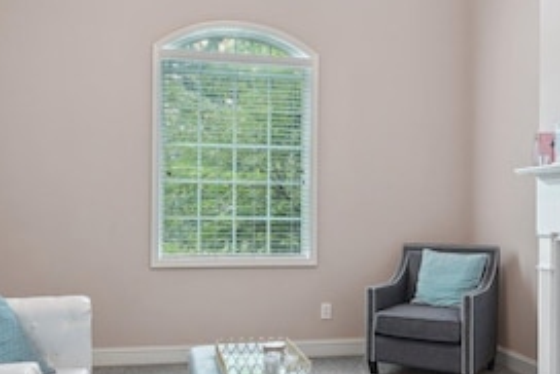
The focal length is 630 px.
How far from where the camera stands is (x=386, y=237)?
17.0 feet

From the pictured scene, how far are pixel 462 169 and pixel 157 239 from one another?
258cm

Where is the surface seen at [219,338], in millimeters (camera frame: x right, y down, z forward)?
(-467, 1173, 4838)

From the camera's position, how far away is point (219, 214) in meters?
5.04

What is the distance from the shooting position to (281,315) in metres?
4.98

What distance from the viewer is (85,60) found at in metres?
4.81

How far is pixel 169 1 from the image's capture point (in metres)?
4.95

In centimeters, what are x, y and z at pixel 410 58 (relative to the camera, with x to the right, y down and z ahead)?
(109, -106, 530)

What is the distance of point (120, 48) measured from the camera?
4.86 meters

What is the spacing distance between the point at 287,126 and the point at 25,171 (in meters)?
2.03

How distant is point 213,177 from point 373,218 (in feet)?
4.42

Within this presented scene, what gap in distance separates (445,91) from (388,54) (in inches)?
23.0

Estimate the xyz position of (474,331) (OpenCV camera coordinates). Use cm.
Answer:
(128, 96, 409)

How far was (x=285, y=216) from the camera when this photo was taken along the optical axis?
514 centimetres

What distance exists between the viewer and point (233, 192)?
16.6ft

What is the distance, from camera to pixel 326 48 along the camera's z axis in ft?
17.0

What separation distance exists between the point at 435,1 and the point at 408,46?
1.49 ft

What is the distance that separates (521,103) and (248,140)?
6.86 ft
